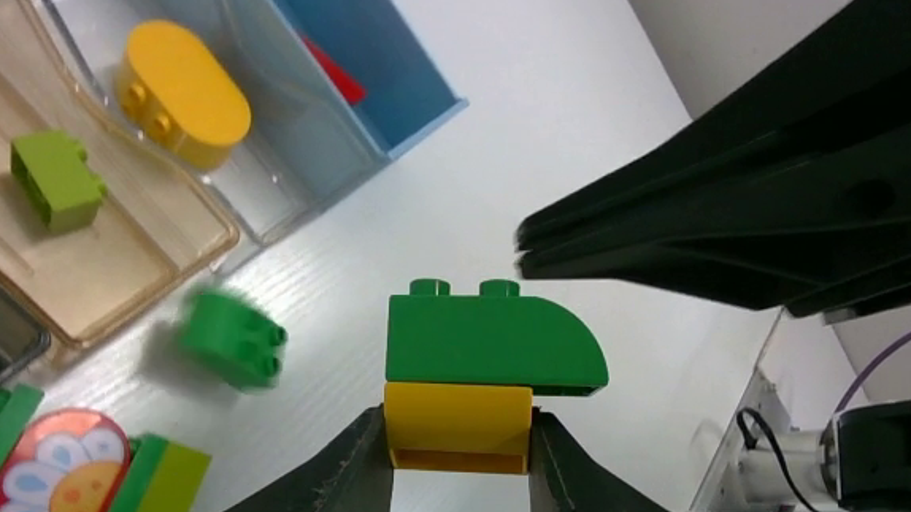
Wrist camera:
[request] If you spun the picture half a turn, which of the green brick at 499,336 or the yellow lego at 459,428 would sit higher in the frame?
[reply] the yellow lego
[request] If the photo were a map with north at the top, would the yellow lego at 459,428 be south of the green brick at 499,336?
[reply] yes
